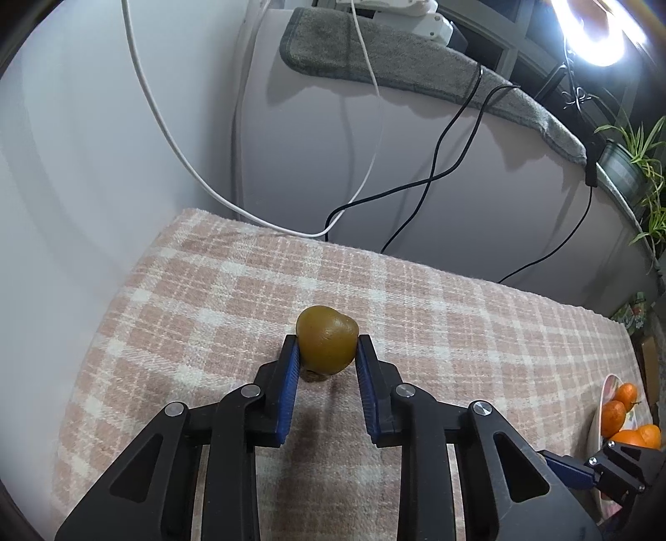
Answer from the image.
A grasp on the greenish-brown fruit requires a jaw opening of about 2.7 cm.
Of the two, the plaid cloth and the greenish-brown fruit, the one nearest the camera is the greenish-brown fruit.
